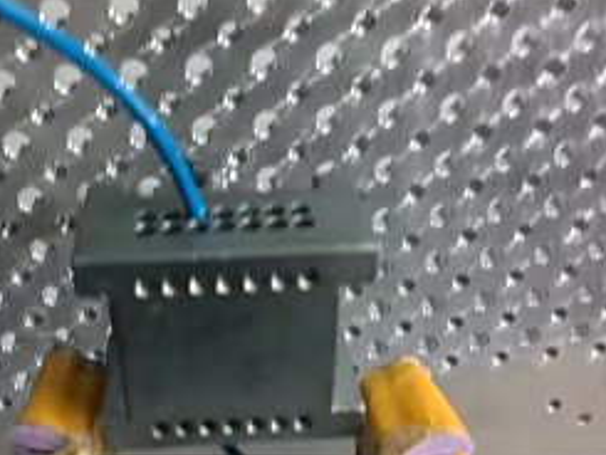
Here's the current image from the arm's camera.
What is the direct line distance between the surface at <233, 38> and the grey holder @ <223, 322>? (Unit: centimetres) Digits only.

13.5

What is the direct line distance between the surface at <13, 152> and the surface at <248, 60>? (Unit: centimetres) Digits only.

7.8

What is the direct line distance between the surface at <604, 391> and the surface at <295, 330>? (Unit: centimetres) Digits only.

25.1

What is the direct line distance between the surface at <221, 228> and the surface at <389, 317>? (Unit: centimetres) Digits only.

18.9

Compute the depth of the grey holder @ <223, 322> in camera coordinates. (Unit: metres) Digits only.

0.104

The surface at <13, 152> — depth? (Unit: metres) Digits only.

0.227

